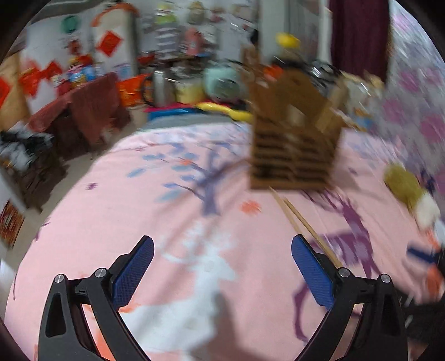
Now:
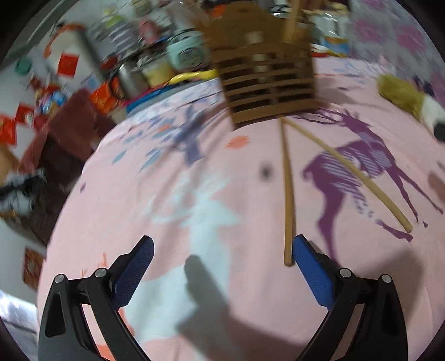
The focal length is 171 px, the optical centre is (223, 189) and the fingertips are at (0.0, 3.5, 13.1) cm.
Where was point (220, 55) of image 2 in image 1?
[261, 125]
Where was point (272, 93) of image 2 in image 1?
[292, 171]
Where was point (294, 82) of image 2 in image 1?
[313, 166]
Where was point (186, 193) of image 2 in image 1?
[198, 243]
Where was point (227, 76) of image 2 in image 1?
[260, 148]
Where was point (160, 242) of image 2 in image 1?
[167, 277]
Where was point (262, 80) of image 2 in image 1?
[288, 158]
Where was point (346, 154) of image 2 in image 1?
[334, 243]
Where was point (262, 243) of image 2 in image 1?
[250, 299]
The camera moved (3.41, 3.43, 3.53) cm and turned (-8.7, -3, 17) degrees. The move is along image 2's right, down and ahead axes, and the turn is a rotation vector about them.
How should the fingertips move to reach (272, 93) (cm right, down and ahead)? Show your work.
Match in image 1: (292, 171)
Lens distortion: too large to triangulate
Estimated depth: about 20.0 cm
Right of the camera: about 6.7 cm
Down from the camera: about -13.1 cm
From the fingertips = (right, down, depth) - fingertips = (6.7, -13.1, 20.0) - (0.0, 3.5, 13.1) = (6.7, -16.6, 6.9) cm
If I closed now, would that point be between the fingertips? no
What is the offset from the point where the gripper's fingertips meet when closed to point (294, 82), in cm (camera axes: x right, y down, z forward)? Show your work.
Match in image 1: (313, 166)
Lens distortion: too large to triangulate
Estimated depth: about 18.6 cm
Right of the camera: about 9.7 cm
Down from the camera: about -14.6 cm
From the fingertips = (right, down, depth) - fingertips = (9.7, -14.6, 18.6) - (0.0, 3.5, 13.1) = (9.7, -18.1, 5.5) cm
If I closed now, would that point be between the fingertips? no
